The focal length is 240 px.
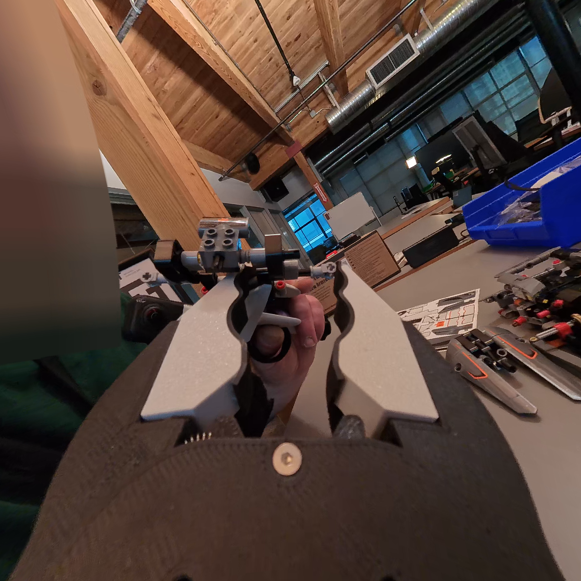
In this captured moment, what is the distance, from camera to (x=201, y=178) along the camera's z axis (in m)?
0.81

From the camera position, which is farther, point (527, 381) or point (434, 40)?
point (434, 40)

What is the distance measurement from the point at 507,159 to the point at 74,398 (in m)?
1.83

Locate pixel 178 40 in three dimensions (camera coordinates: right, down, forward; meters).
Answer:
(-1.105, -2.469, 2.409)

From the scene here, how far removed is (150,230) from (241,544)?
3093 mm

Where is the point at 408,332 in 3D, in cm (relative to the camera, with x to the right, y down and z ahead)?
(4.2, 1.5, 8.6)

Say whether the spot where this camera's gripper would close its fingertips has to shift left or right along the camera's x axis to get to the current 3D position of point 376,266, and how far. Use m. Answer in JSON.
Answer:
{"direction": "right", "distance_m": 0.253}

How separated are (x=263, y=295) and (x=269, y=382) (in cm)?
15.1

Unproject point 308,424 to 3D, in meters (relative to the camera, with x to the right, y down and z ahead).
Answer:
(0.025, 0.184, 0.335)

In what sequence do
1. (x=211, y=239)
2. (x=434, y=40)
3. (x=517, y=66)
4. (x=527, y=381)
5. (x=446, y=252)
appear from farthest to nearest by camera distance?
(x=517, y=66)
(x=434, y=40)
(x=446, y=252)
(x=527, y=381)
(x=211, y=239)

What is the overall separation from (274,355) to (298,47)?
462.0 cm

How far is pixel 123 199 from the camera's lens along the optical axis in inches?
91.43

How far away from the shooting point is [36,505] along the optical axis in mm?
187

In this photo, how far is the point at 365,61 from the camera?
420.7cm

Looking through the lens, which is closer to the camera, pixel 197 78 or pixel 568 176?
pixel 568 176

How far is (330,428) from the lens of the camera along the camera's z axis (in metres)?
0.30

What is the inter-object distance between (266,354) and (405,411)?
15.7 cm

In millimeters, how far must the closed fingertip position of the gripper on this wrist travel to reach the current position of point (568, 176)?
435

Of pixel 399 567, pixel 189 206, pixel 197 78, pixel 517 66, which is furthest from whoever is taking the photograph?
pixel 517 66

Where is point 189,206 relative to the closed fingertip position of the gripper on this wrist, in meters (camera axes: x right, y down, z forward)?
(-0.289, -0.227, 0.546)

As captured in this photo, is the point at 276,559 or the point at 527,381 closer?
the point at 276,559

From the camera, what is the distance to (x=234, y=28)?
2.63 meters

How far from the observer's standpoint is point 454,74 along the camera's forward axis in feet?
15.72

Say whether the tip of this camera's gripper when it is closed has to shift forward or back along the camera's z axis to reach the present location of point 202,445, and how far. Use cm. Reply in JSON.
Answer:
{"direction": "back", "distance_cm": 10.1}

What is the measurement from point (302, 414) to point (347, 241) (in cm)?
53.9

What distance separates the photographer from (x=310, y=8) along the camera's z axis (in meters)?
2.92

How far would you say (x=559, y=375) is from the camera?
196 millimetres
